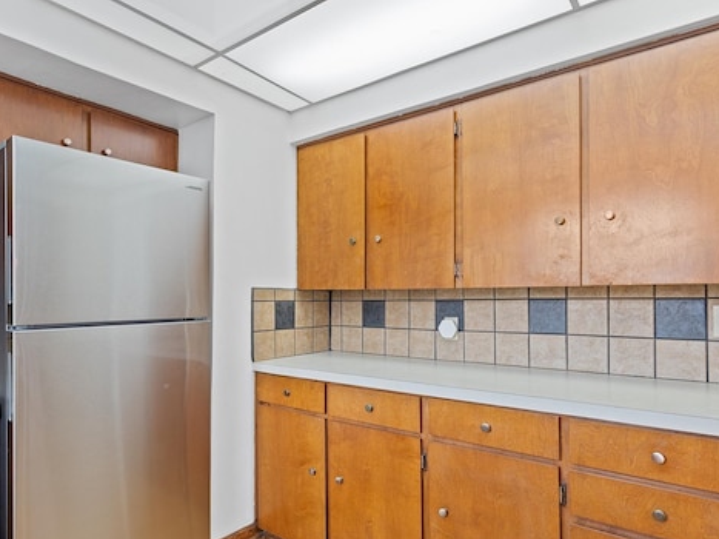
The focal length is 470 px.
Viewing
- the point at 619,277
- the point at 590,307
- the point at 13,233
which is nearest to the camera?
the point at 13,233

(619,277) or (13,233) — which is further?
(619,277)

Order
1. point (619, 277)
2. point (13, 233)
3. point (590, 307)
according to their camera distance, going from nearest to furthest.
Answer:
point (13, 233)
point (619, 277)
point (590, 307)

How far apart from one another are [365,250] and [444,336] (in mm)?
589

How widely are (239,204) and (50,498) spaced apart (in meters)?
1.45

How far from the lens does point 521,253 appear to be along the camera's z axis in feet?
6.30

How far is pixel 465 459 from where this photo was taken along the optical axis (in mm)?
1666

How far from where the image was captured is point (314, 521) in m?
2.07

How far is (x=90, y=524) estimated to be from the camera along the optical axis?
150 cm

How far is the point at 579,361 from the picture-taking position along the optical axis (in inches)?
80.1

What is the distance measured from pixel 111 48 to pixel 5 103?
46cm

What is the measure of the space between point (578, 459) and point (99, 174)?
1838 millimetres

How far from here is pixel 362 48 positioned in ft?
6.46

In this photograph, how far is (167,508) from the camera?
174 centimetres

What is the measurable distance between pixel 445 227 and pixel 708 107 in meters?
0.96

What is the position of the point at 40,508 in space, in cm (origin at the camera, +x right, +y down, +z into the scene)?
(-101, 76, 139)

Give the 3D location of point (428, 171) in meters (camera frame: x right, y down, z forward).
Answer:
(0.31, -0.44, 2.17)

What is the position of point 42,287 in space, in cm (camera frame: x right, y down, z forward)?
(-102, 6, 144)

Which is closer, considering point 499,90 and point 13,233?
point 13,233

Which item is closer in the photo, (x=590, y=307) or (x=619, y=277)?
(x=619, y=277)

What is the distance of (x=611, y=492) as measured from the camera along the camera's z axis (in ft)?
4.59

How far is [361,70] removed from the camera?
2.15 m

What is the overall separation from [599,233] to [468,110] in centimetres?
75
